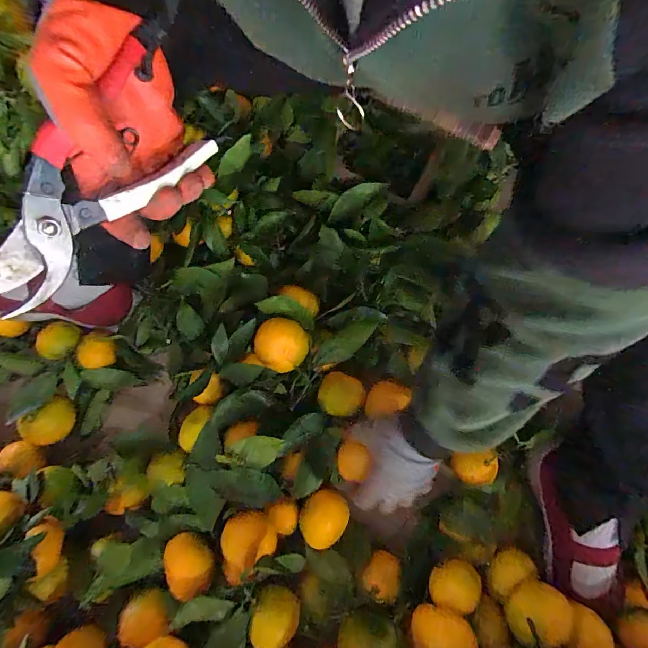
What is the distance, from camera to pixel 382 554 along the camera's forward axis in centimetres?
47.5

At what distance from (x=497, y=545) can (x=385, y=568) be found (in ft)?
0.473

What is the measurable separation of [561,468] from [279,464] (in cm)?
34.7

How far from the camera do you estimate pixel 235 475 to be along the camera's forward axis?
458mm

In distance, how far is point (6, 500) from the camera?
1.421 ft

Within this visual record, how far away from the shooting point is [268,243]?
0.561m

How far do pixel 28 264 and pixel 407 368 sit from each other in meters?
0.433

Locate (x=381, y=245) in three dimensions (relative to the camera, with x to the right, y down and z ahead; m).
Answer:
(0.084, -0.114, 0.555)

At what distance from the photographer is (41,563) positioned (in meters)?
0.421

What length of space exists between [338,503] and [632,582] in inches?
13.90

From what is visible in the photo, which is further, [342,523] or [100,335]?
[100,335]

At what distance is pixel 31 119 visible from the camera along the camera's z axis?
535mm

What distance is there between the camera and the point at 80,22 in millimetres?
203

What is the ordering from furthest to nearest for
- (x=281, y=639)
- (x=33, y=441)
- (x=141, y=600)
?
1. (x=33, y=441)
2. (x=141, y=600)
3. (x=281, y=639)

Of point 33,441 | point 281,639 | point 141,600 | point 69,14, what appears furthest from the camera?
point 33,441

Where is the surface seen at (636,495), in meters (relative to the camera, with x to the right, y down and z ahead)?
(0.329, 0.181, 0.400)

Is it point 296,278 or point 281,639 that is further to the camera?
point 296,278

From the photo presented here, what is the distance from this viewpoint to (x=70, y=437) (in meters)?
0.519

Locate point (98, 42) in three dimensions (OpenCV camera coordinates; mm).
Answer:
(-125, -156, 211)

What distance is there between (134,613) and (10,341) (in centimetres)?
41.2

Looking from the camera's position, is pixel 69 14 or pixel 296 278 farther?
pixel 296 278

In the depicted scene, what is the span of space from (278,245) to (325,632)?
490mm

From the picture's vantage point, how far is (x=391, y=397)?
49.5 cm
